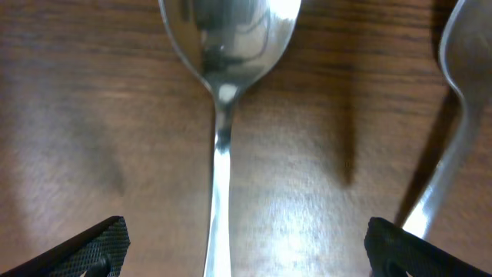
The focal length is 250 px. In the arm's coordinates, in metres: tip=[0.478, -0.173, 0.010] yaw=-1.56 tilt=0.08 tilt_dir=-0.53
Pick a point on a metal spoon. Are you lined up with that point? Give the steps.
Metal spoon: at (465, 48)
Spot straight below the gripper: (242, 204)
Offset right in the image ≈ 0.073 m
Offset up in the image ≈ 0.065 m
Image right, in the arm's axes = (cos(yaw), sin(yaw)) = (cos(-1.56), sin(-1.56)) = (0.011, -1.000)
Image up, in the arm's axes = (-sin(yaw), cos(yaw)) = (1.000, 0.011)
Move = offset right × image right + offset up × image up = 0.073 × (0.011, -1.000) + 0.065 × (1.000, 0.011) = (0.066, -0.072) m
Target = tip + move = (0.478, -0.173) + (0.066, -0.072) = (0.544, -0.245) m
Distance to move = √(0.066² + (-0.072)²) = 0.098 m
Lined up (within 0.02 m)? 0.098 ≥ 0.02, so no
